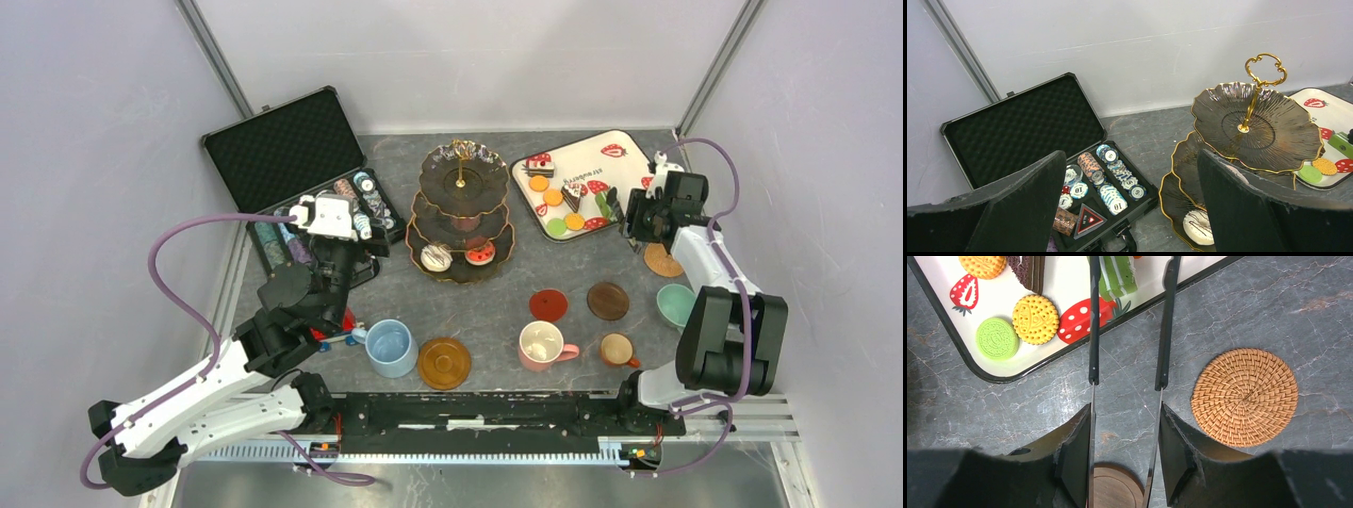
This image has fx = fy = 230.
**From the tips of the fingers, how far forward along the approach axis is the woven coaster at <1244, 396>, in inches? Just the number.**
2

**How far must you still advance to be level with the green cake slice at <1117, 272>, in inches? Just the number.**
4

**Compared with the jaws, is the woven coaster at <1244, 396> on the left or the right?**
right

